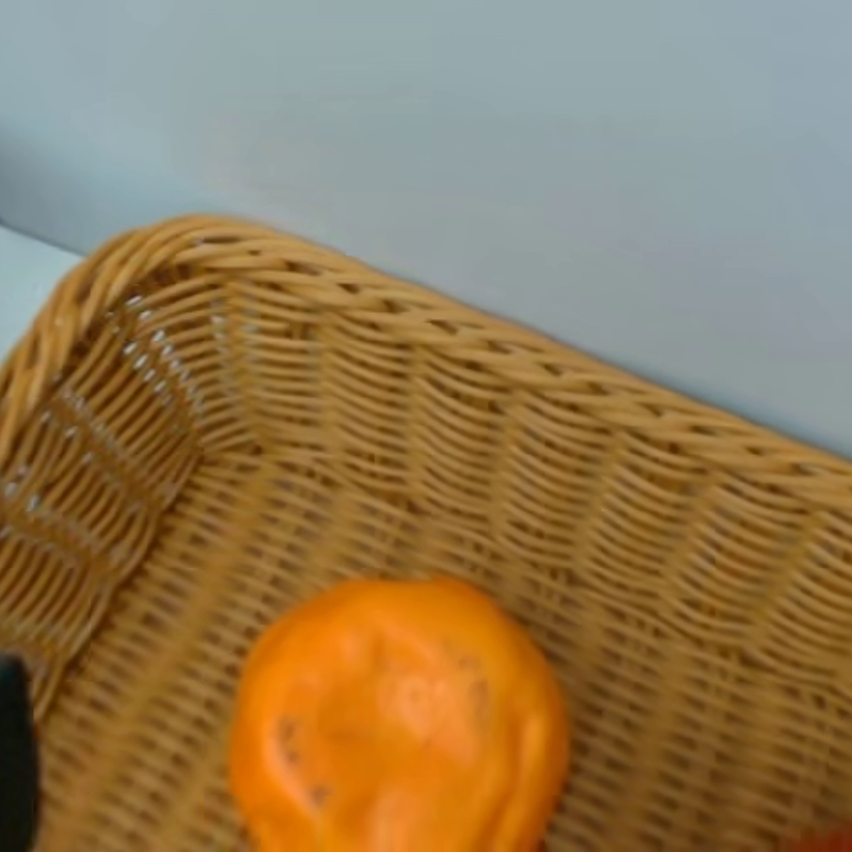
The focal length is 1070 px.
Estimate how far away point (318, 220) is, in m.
0.262
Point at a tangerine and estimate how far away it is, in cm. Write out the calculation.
Position in the image: (396, 717)
Edge pixels: (233, 715), (565, 715)
Size in the image = 565 − 233 = 332 px
Actual size ≈ 6.8 cm
Depth = focal length × actual size / size in the image = 1070 × 6.8 / 332 = 21.9 cm
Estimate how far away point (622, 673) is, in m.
0.282
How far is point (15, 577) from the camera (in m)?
0.246
